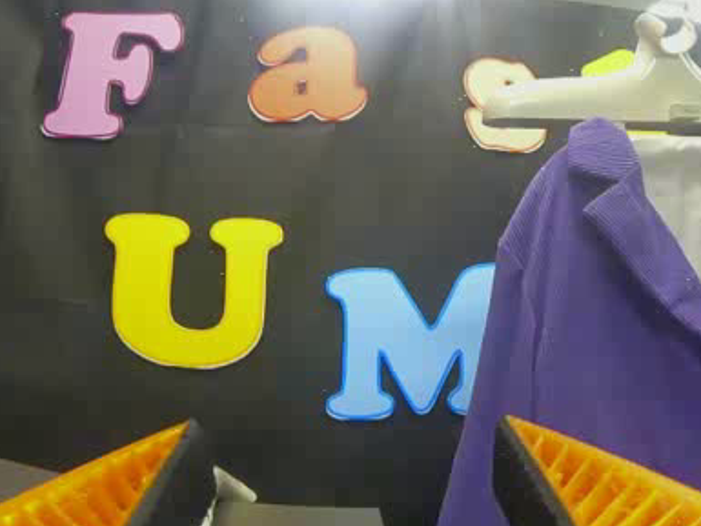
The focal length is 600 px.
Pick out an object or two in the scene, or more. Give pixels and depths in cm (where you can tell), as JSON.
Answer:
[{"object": "pale hanger", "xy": [649, 91]}, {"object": "purple jacket", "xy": [627, 372], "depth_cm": 44.3}]

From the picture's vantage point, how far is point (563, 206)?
0.475 meters

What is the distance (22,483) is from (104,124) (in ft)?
2.602

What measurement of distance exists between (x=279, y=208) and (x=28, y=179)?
18.68 inches

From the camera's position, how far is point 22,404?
901 mm

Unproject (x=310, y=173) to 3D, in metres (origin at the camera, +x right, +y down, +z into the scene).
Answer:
(-0.075, -0.188, 1.093)

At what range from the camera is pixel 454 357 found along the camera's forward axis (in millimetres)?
1032

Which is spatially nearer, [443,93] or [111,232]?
[111,232]

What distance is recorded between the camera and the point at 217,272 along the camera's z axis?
1.038 metres

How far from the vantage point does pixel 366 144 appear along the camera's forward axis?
3.633ft

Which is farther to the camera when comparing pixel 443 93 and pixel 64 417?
pixel 443 93

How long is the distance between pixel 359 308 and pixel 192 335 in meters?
0.296

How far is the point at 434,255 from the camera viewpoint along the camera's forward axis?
1070 mm

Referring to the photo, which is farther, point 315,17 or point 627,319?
point 315,17

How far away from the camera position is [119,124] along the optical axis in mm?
1045

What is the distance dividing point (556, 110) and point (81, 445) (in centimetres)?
93.2

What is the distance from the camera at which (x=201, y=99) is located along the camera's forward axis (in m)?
1.096

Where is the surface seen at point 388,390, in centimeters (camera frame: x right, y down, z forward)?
(6.5, 25.6, 101.6)
